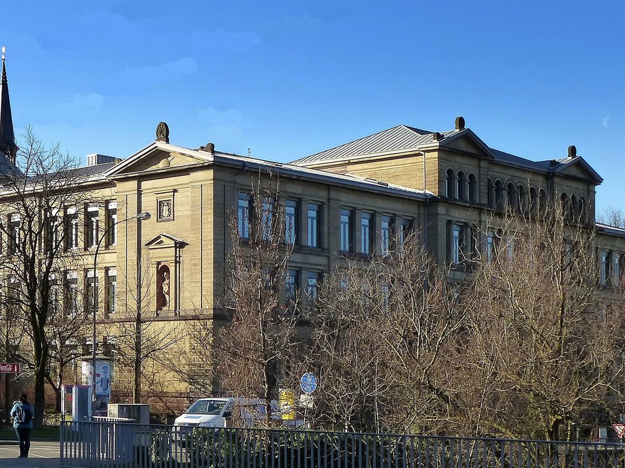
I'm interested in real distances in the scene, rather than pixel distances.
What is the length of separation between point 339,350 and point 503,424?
35.3 ft

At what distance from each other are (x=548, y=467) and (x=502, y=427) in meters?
10.1

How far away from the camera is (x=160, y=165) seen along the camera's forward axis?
68.8 metres

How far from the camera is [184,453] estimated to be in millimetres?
23711

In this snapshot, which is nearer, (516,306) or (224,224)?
(516,306)

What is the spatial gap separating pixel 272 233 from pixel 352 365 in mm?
4607

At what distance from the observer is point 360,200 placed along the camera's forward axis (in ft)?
241

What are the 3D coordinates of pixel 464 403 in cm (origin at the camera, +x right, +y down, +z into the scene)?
(382, 426, 3003)

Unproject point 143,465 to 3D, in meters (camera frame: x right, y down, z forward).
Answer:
(-3.38, 4.64, 24.07)

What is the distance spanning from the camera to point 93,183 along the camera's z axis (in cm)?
7351

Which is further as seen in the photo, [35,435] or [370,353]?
[35,435]

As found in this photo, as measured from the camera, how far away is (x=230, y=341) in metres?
34.9

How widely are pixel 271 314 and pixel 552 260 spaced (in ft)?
24.8

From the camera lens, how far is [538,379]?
28877mm

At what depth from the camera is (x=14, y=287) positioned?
56.3 meters

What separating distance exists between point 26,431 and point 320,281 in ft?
120

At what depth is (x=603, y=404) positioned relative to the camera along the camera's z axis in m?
30.5

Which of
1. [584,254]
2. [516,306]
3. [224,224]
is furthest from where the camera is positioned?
[224,224]

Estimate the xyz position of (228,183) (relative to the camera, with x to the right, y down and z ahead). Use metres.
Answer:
(-4.66, -2.80, 66.26)

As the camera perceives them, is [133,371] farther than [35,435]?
Yes

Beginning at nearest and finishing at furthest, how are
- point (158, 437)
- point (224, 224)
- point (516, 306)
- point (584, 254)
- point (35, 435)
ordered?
point (158, 437) < point (516, 306) < point (584, 254) < point (35, 435) < point (224, 224)

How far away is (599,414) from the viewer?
4198cm

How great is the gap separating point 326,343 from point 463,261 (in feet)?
128
